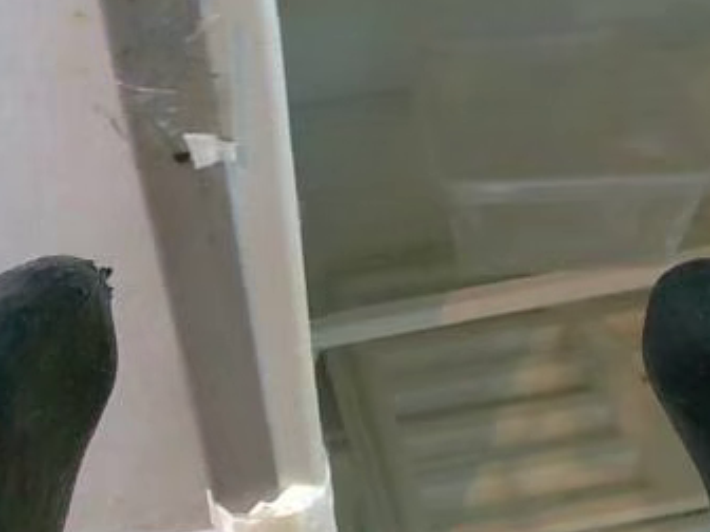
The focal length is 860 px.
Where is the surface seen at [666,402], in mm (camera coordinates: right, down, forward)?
(36, 16, 102)

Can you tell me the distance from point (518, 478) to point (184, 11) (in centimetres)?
35.3

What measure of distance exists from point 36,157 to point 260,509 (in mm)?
456

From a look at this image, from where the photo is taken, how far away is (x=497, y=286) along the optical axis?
0.349 m

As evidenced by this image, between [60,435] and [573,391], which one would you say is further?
[573,391]

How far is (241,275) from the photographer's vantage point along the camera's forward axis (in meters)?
0.200

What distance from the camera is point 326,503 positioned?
0.255 m

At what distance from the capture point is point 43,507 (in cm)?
8.3

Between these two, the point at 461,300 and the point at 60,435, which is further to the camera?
the point at 461,300

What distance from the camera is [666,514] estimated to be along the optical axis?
0.435 metres

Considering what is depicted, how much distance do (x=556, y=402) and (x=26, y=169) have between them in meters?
0.407

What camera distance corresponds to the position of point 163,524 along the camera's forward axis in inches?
33.78

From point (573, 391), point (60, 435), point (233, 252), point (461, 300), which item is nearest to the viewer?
point (60, 435)

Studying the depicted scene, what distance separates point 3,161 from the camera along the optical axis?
2.033 ft

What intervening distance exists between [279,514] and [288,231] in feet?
0.288

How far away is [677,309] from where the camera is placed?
9.6 cm

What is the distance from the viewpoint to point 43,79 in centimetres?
58.8

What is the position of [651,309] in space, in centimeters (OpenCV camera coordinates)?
(3.5, 0.5, 10.2)

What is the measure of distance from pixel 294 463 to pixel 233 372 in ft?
0.131

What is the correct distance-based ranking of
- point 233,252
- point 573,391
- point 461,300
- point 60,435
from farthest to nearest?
point 573,391 → point 461,300 → point 233,252 → point 60,435

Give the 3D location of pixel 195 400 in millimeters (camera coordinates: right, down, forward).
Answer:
(-41, 34, 220)

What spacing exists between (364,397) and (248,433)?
279mm
